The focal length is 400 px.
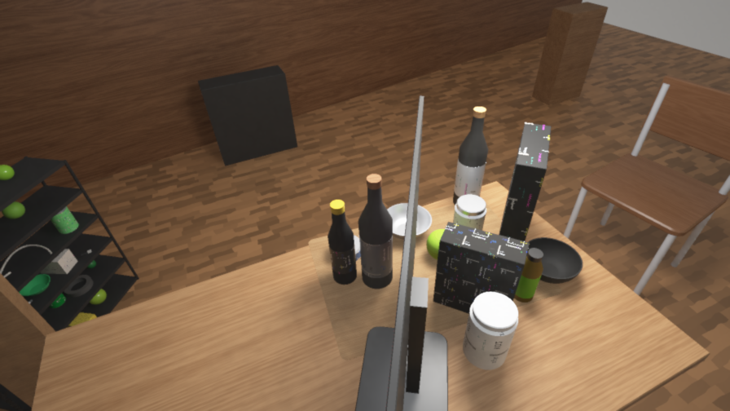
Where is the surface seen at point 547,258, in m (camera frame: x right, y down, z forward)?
(0.459, 0.134, 1.002)

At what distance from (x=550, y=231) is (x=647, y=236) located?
148.2 cm

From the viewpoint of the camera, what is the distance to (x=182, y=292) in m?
0.977

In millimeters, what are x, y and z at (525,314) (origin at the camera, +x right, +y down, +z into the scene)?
(358, 243, 888)

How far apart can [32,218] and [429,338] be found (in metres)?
1.623

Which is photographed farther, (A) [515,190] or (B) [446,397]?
(A) [515,190]

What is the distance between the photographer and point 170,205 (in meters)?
2.543

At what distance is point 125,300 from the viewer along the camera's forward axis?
6.462 feet

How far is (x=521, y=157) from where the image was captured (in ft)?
2.801

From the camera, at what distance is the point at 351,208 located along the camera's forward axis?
8.017 feet

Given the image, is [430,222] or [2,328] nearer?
[430,222]

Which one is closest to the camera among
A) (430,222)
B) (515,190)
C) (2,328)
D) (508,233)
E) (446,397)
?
(446,397)

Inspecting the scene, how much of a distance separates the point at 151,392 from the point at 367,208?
1.848 ft

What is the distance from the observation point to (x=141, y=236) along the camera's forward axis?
232.3cm

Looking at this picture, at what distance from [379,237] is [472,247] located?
19.5cm

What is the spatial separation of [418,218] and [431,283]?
220mm

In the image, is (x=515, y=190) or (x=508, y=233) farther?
(x=508, y=233)

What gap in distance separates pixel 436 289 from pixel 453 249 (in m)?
0.138

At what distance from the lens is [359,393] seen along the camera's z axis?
758mm

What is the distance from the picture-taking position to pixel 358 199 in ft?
8.230

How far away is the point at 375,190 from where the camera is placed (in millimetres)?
798

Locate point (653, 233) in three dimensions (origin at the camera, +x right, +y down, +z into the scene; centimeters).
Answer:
(157.7, 15.4, 217.2)

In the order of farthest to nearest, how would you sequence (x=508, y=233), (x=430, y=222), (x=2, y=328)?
(x=2, y=328), (x=430, y=222), (x=508, y=233)
